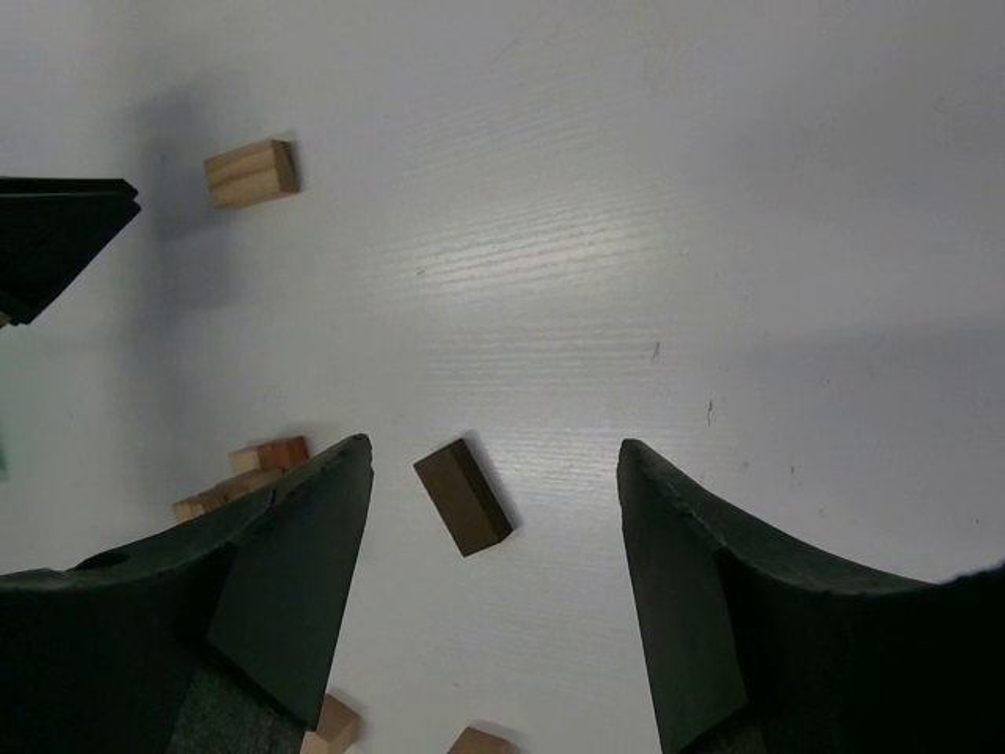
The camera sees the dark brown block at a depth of 13.2 in.
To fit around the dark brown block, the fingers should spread 1.3 in.
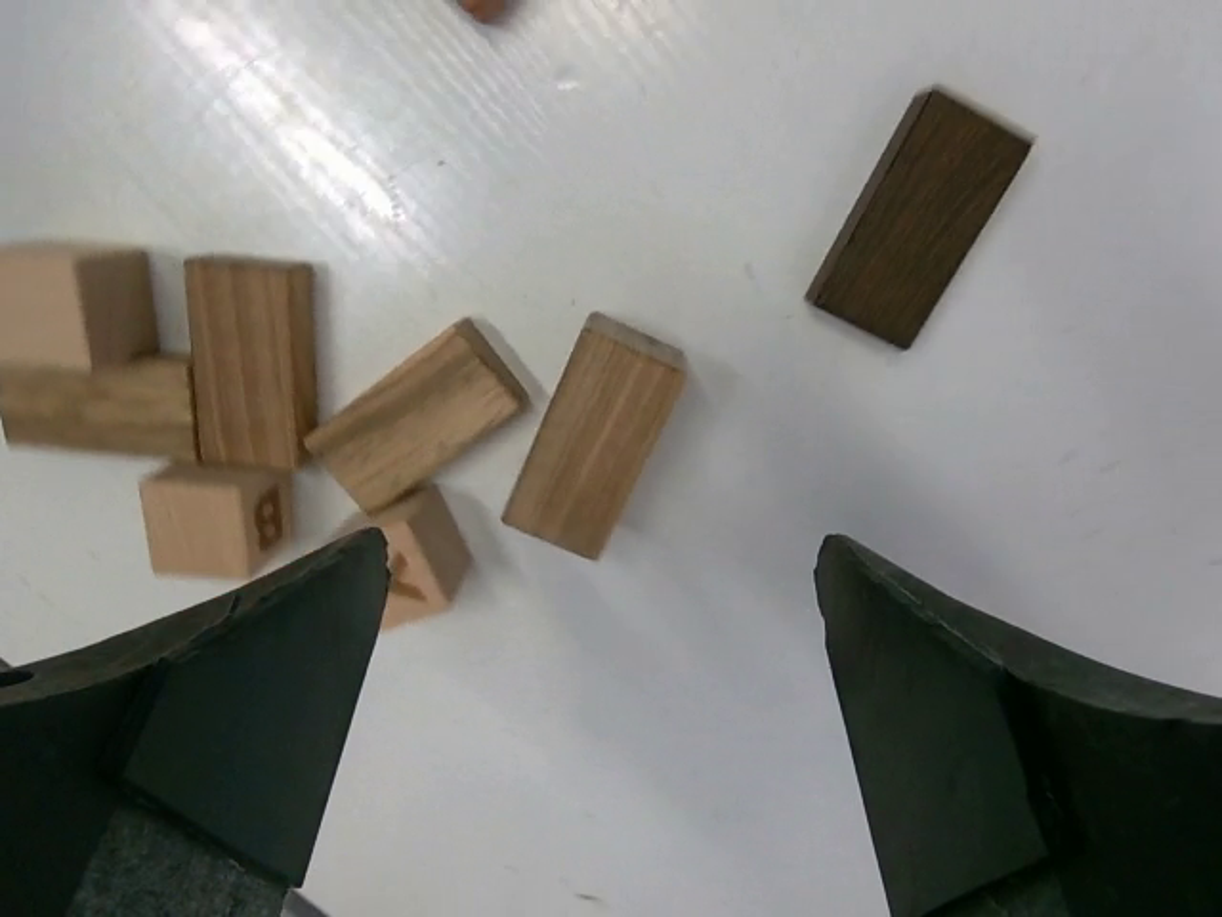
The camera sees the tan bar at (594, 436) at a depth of 7.8 in.
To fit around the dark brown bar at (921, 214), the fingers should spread 1.2 in.
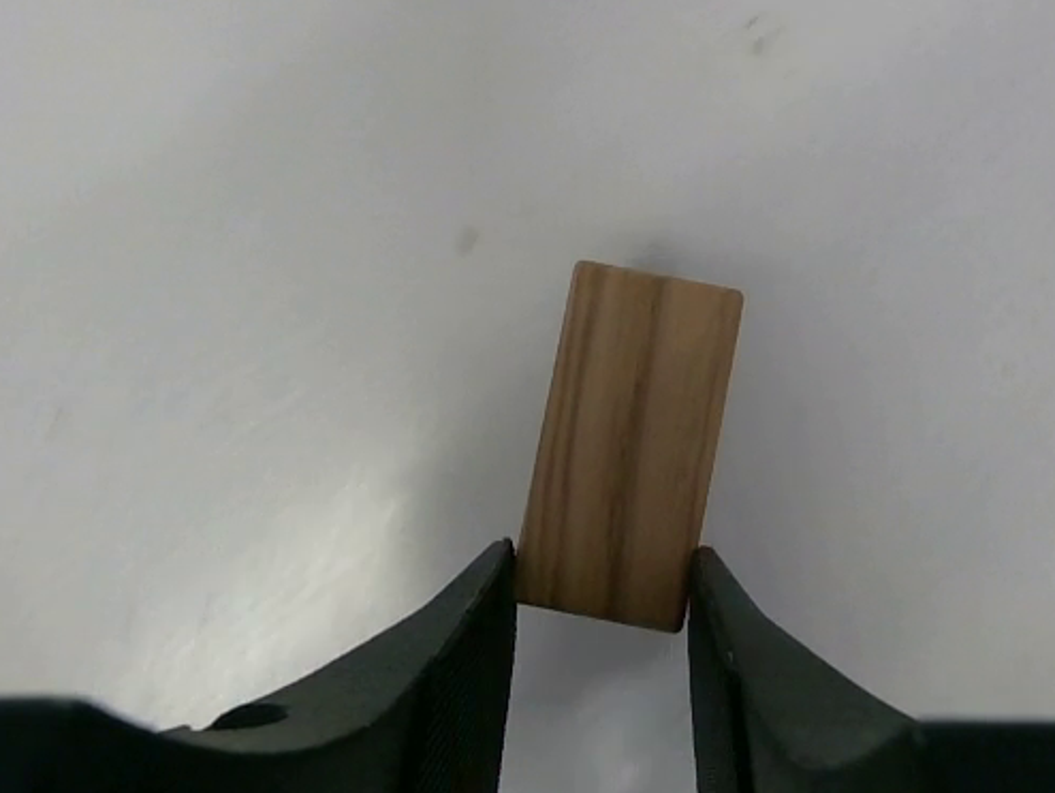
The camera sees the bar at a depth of 5.0 in.
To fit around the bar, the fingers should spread 1.0 in.
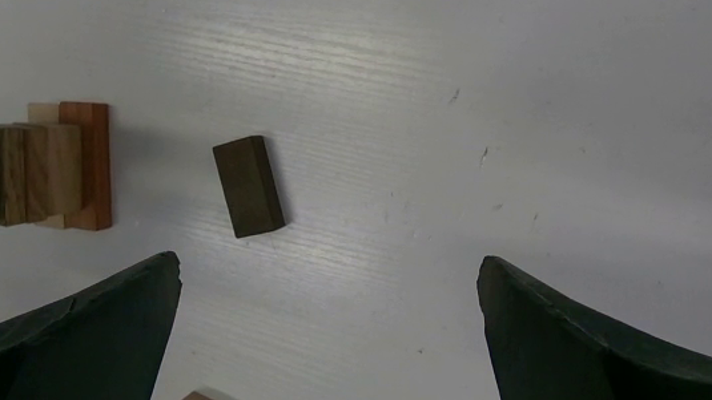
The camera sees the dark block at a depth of 12.7 in.
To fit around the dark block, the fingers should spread 1.3 in.
